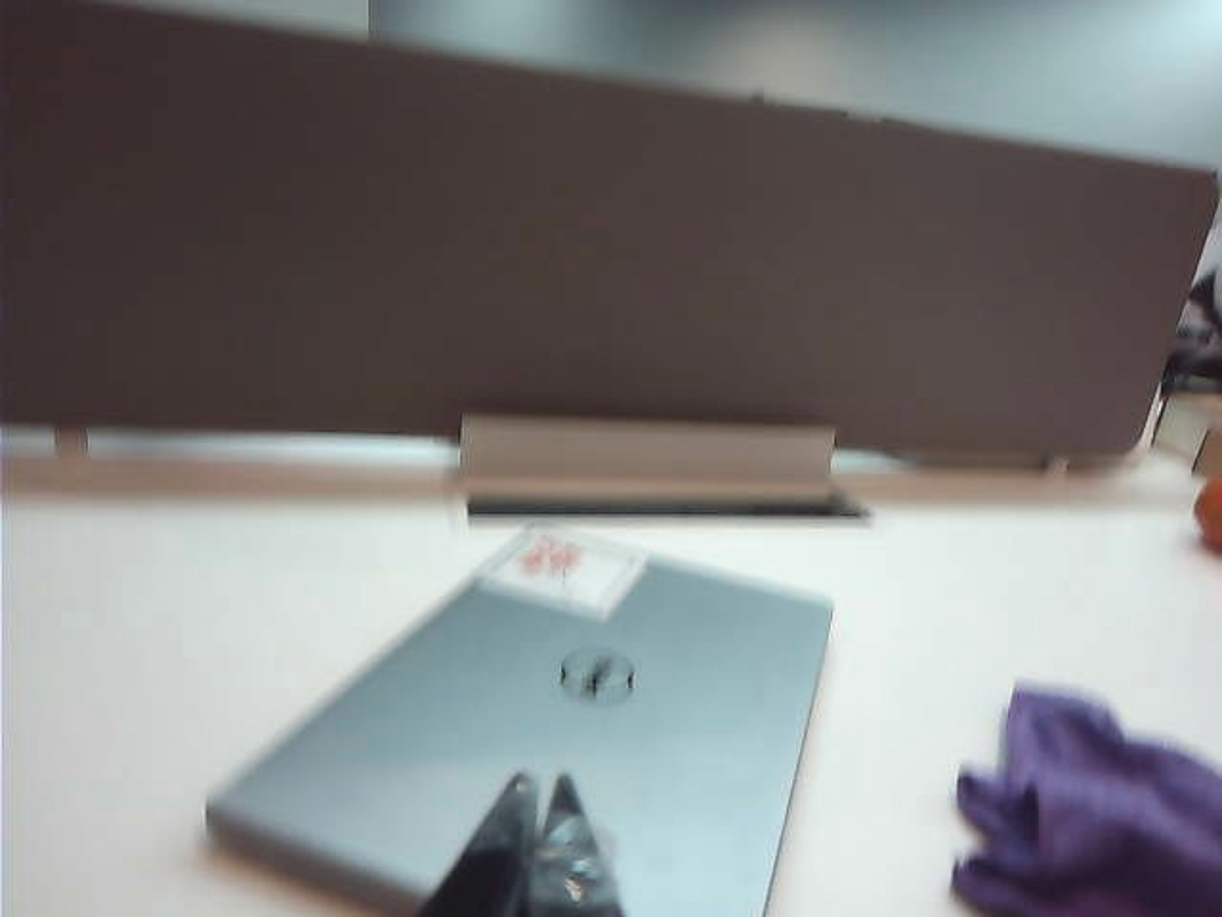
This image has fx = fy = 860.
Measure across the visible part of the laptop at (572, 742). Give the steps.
Actual span ≈ 22.5 cm
Endpoints: (347, 689), (789, 793)
Span in pixels = √((789 - 347)² + (793 - 689)²) = 454 px
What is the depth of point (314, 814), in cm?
36.1
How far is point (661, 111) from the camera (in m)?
0.758
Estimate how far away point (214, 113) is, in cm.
67.4
